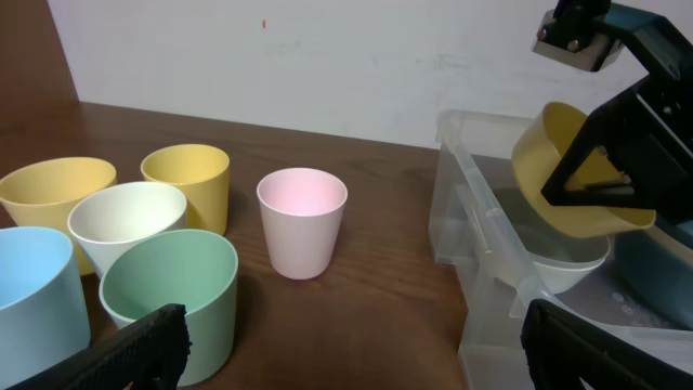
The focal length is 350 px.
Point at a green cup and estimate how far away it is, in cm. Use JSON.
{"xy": [177, 269], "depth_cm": 25.4}
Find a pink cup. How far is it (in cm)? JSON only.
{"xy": [301, 193], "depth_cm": 34.2}
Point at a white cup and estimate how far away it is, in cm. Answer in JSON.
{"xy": [135, 210], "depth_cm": 29.1}
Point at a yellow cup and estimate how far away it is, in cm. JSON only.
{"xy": [44, 189], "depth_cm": 30.2}
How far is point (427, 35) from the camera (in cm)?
52.0
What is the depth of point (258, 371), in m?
0.252
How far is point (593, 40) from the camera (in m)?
0.193
